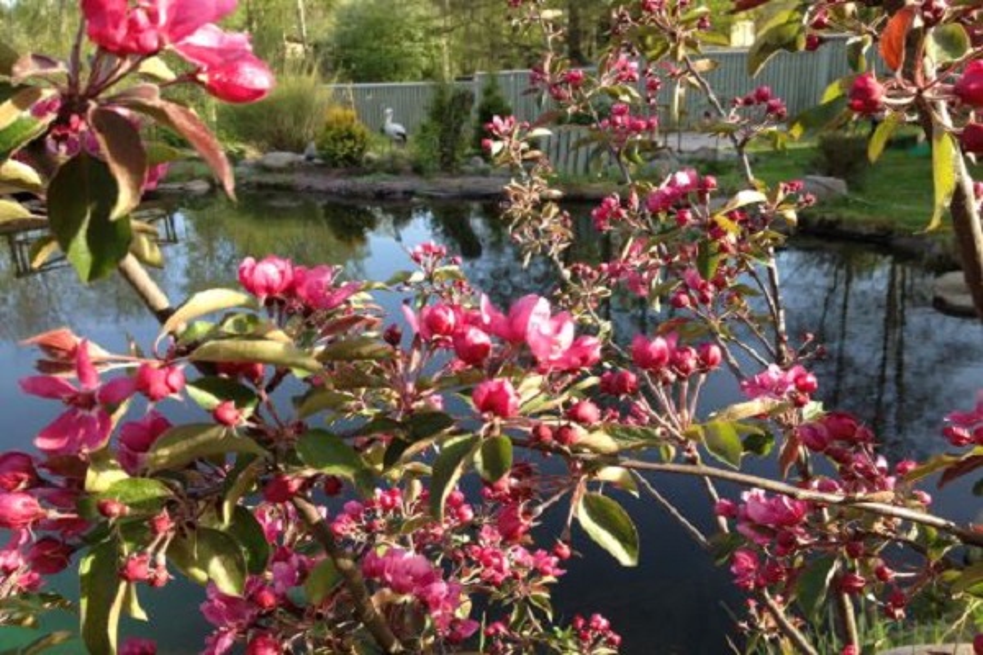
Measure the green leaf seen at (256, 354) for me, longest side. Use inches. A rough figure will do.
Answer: 2 inches.
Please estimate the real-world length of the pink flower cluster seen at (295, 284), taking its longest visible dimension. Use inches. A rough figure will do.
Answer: 2 inches.
